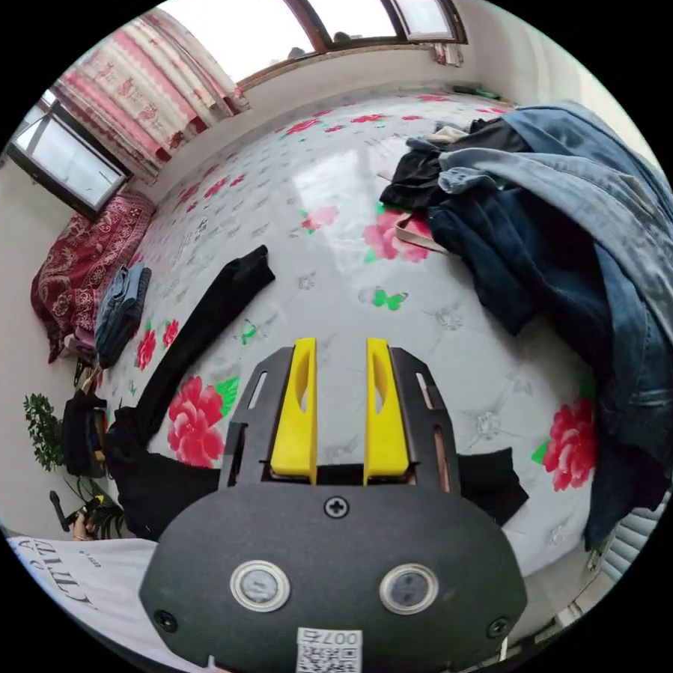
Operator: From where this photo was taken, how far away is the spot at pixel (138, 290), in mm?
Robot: around 658 millimeters
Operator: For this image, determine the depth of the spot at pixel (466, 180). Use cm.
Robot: around 23.6 centimeters
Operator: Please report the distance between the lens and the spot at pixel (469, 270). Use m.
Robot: around 0.319 meters
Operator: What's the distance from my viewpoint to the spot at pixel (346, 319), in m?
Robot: around 0.353 meters
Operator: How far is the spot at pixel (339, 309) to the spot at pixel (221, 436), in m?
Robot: around 0.333 meters
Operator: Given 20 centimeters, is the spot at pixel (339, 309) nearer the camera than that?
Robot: no
